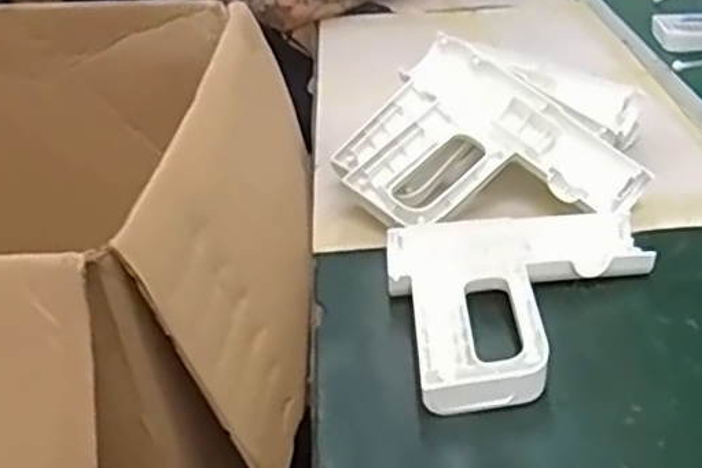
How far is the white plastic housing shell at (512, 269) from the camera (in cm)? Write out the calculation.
Opposite edges: (387, 265), (654, 265)
Physical size ~ 19.6 cm
Apparent size = 654 - 387 = 267 px
Focal length ~ 820 px
Distance = focal length * physical size / apparent size = 820 * 19.6 / 267 = 60.2 cm
